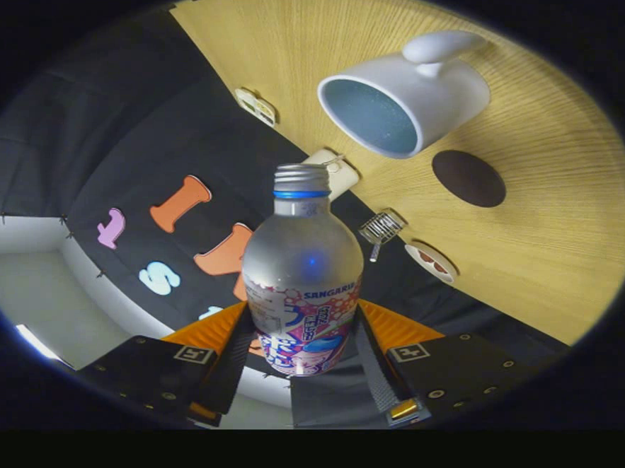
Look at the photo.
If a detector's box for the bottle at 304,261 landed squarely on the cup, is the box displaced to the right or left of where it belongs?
right
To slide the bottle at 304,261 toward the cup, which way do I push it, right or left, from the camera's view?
right
